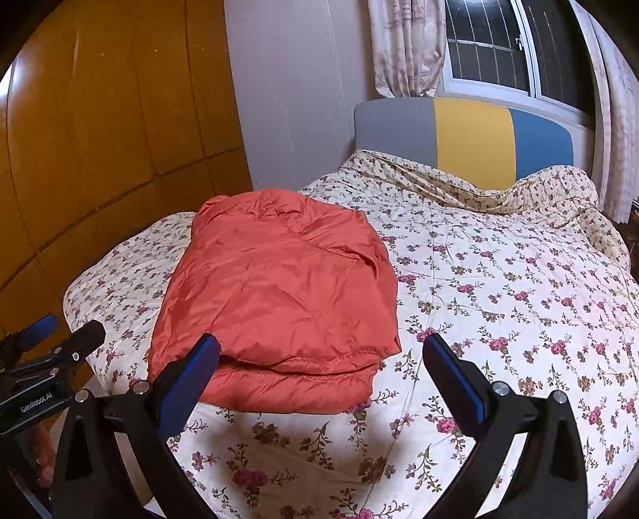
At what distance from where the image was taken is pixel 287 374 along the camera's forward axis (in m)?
0.194

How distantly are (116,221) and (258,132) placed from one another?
1.129 metres

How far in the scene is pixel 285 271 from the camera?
22.2 centimetres

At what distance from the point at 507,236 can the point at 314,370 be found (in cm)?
48.9

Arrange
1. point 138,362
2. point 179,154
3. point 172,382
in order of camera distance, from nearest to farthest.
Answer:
point 172,382 < point 138,362 < point 179,154

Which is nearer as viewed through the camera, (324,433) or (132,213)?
(324,433)

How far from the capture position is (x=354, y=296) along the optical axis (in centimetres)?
21.7

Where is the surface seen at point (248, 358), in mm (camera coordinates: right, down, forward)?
(-53, 74, 170)

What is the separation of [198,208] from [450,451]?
1.595 meters

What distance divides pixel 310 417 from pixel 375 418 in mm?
59

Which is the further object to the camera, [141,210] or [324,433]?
[141,210]

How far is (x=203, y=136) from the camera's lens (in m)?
1.309

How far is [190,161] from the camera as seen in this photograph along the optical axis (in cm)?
127.2

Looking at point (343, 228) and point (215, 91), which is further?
point (215, 91)

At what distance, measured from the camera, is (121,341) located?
0.943 feet

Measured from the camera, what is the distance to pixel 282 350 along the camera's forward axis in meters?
0.176

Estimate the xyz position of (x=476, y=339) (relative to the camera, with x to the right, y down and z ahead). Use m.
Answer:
(0.188, 0.094, 0.242)

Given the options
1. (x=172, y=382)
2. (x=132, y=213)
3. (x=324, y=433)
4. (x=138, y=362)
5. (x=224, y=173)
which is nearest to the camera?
(x=172, y=382)

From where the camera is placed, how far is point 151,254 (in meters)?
0.581

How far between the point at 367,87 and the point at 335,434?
1.494 m

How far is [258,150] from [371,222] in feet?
4.757

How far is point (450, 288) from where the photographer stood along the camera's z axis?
325 mm

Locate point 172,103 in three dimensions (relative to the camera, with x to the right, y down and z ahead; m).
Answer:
(-0.845, -0.914, 1.029)
